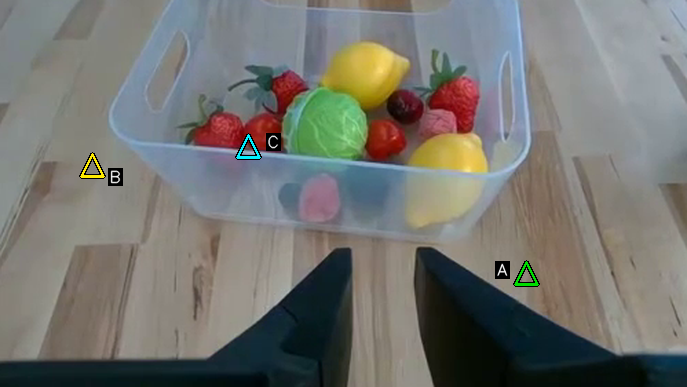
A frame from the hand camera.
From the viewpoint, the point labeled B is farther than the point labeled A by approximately 5.2 centimetres.
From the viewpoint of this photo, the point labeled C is 28.7 centimetres away.
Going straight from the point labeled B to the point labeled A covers 28.1 centimetres.
